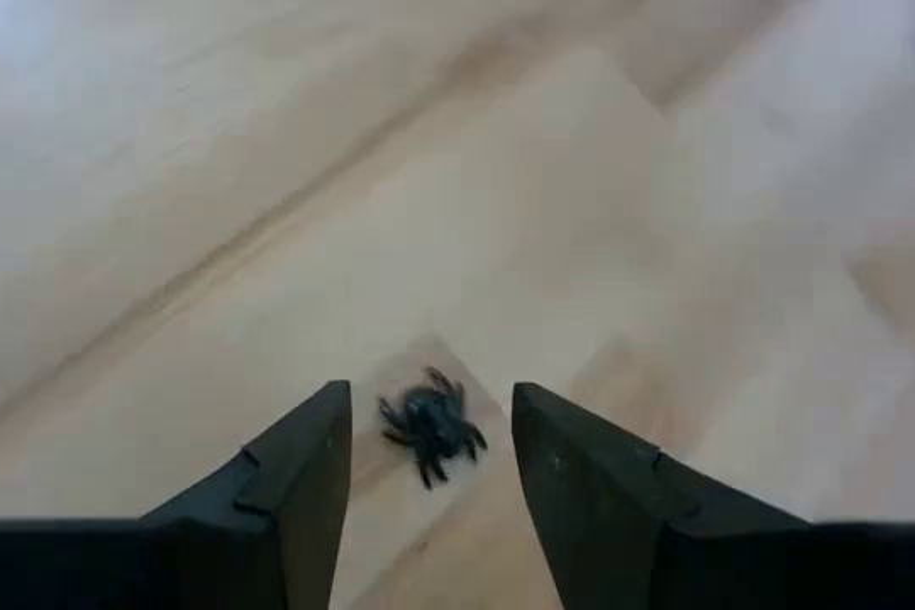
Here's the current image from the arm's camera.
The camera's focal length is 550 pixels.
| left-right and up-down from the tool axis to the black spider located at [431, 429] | right by 0.003 metres / down by 0.033 metres |
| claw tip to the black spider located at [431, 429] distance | 0.055 metres |
